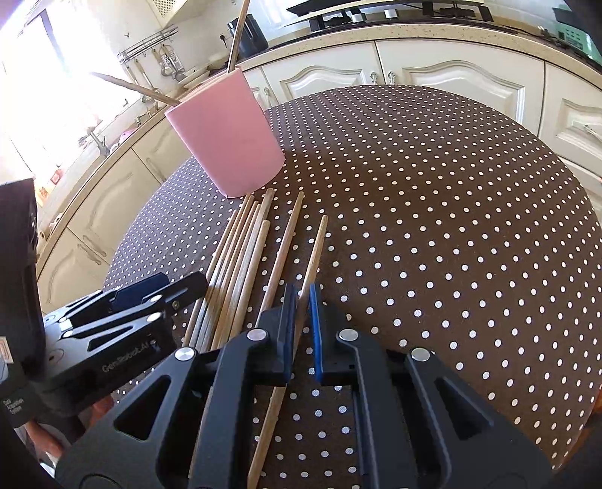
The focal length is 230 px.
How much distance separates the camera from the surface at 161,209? The depth is 28.9 centimeters.
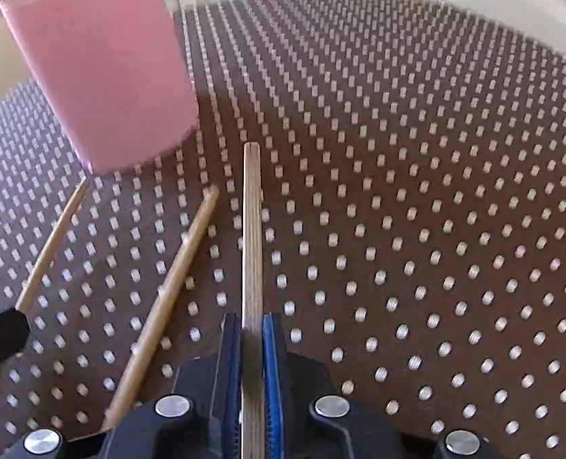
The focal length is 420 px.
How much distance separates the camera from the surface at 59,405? The depth is 13.6 centimeters.
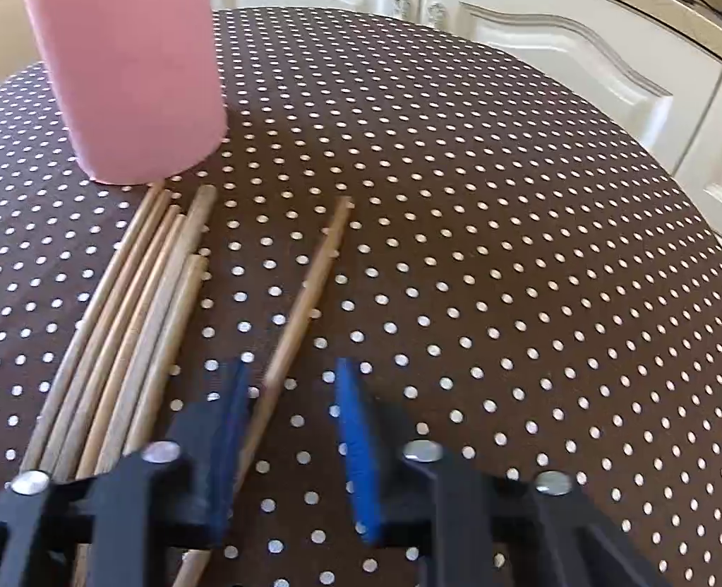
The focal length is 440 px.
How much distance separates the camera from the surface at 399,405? The depth is 12.9 centimeters.
